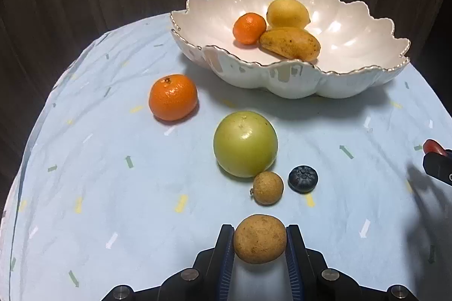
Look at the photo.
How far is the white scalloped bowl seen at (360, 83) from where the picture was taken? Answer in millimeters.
around 171 millimeters
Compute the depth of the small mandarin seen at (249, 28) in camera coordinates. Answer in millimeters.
around 244 millimeters
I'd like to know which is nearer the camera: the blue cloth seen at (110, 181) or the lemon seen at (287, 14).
the blue cloth
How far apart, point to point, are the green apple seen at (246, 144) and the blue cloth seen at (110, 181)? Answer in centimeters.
around 12.3 centimeters
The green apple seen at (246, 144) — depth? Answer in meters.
around 0.153 meters
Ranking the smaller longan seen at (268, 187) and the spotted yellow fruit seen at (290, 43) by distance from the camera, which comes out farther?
the spotted yellow fruit
